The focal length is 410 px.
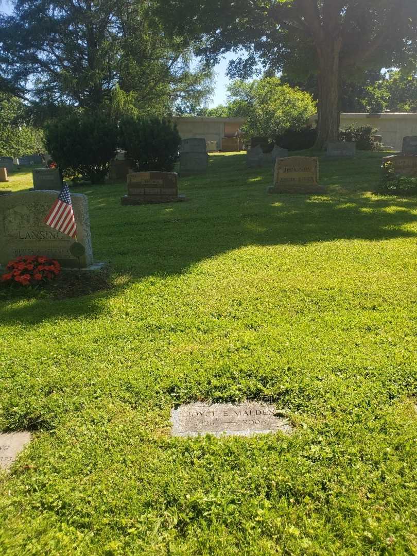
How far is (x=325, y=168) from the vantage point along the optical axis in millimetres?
16891

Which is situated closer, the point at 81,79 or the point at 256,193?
the point at 256,193

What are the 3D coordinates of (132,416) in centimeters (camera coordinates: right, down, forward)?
(-52, 94, 277)

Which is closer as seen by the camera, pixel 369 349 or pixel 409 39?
pixel 369 349

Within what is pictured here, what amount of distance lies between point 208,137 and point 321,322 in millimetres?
36405

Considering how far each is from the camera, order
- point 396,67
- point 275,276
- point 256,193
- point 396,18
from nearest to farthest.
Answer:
point 275,276 < point 256,193 < point 396,18 < point 396,67

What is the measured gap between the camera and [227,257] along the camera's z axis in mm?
6301

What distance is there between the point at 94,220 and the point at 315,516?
29.3 ft

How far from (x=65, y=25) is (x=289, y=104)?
56.5ft

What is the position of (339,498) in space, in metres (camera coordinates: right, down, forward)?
(0.68, 1.14, 2.12)

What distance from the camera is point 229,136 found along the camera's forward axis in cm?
4197

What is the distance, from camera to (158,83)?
3256 centimetres

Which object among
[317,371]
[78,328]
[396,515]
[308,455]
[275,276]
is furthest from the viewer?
[275,276]

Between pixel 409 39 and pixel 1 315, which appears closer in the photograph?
pixel 1 315

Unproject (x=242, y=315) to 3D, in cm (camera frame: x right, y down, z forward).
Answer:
(36, 39, 428)

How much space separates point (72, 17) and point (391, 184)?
28483 mm

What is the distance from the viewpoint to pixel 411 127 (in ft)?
115

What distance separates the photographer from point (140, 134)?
55.1 ft

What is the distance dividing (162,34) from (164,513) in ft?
113

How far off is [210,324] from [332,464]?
6.50 ft

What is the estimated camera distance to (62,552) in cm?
191

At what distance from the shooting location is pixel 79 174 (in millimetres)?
18734

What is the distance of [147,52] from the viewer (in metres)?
31.4
